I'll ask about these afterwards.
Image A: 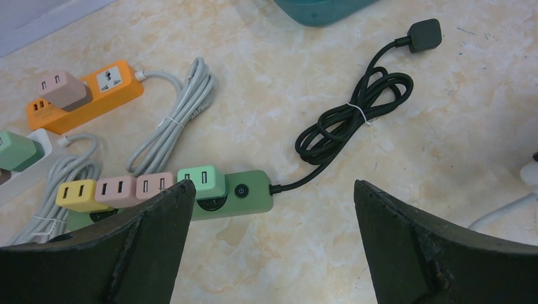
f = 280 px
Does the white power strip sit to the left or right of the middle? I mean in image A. left
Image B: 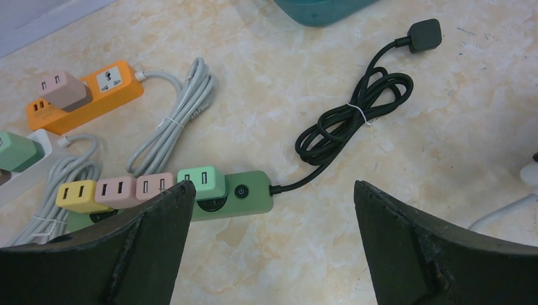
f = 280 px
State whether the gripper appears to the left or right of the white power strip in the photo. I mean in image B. right
